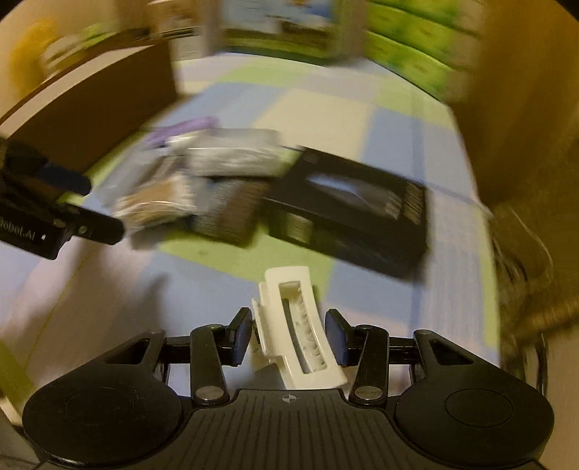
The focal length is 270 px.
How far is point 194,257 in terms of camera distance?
0.221 metres

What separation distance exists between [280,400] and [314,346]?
0.302 ft

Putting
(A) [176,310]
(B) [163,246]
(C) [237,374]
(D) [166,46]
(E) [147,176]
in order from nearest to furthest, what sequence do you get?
(C) [237,374]
(A) [176,310]
(B) [163,246]
(E) [147,176]
(D) [166,46]

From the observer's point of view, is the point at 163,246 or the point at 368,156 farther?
the point at 368,156

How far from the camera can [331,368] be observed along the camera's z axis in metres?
0.132

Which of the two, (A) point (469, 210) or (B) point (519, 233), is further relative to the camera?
(B) point (519, 233)

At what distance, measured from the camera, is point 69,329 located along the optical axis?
0.175 meters

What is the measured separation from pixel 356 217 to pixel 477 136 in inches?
27.23

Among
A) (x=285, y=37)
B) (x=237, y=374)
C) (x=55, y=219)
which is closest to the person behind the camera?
(x=55, y=219)

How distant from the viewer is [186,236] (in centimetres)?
23.3

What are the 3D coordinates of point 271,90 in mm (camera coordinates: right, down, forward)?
(-27, -268, 401)

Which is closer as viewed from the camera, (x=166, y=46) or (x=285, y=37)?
(x=166, y=46)

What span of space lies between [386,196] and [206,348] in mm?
181

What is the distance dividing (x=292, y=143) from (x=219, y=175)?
0.387 ft

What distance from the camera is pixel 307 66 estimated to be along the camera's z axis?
0.476m

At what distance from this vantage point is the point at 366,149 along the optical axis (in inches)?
12.29

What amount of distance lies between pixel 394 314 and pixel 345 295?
42mm

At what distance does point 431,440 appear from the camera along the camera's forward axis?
3.8 centimetres

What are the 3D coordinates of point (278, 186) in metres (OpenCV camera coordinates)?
(-0.007, -0.049, 0.210)

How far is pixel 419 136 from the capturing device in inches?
13.37

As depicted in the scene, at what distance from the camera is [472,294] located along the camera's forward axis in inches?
8.06

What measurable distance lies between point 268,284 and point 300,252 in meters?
0.073

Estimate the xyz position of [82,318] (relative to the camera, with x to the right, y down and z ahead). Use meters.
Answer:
(-0.179, 0.060, 0.182)
